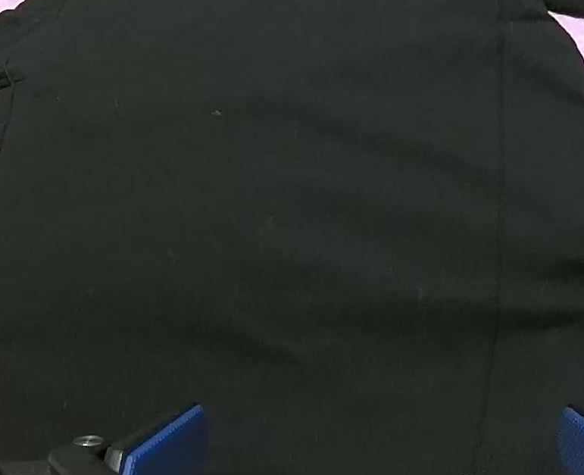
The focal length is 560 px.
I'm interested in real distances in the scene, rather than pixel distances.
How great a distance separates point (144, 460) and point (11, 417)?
0.21 metres

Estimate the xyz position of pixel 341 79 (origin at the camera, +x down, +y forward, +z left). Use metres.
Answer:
(-0.092, 0.319, -0.027)

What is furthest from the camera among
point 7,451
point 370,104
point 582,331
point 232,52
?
point 232,52

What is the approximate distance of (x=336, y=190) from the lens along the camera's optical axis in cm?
27.6

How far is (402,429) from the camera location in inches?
8.41

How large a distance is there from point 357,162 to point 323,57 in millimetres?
90

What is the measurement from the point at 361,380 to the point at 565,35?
236 millimetres

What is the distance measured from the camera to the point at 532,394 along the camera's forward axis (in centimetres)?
20.7

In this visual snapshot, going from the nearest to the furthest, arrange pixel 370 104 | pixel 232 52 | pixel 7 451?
1. pixel 7 451
2. pixel 370 104
3. pixel 232 52

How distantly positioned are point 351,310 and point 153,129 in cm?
17.2

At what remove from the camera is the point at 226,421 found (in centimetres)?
23.3

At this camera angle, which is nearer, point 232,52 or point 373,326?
point 373,326

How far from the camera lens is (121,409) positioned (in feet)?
0.81

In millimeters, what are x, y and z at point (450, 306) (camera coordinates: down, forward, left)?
(29, 232, -67)

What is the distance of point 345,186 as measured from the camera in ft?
0.91

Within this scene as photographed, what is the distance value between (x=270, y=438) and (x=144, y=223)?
0.13 m

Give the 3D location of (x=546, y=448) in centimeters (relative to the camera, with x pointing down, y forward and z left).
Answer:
(8.2, 19.3, -9.8)

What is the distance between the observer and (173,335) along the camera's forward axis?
0.846 feet

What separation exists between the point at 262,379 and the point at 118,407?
7.2cm

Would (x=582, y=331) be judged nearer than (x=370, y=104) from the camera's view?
Yes

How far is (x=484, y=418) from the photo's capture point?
0.21 metres

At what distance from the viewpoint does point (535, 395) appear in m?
0.21

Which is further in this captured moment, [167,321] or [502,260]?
[167,321]
